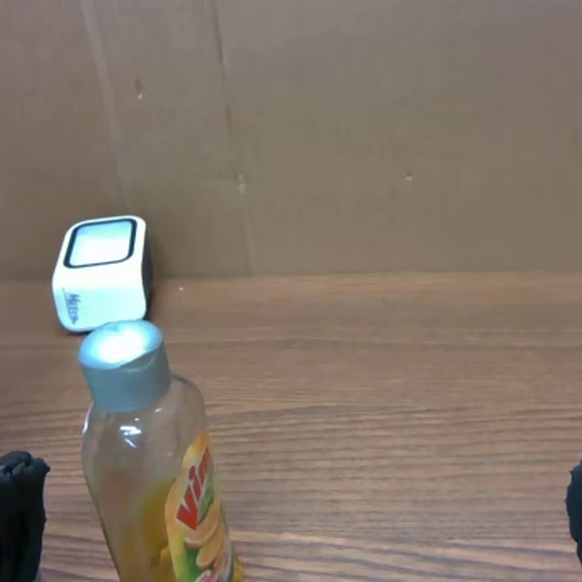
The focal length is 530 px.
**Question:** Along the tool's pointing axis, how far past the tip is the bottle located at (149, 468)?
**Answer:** It's 0.083 meters.

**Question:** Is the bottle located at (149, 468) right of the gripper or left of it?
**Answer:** Should be left.

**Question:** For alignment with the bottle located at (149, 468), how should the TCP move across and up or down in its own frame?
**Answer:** The gripper should go 0.066 meters left and 0.076 meters down.

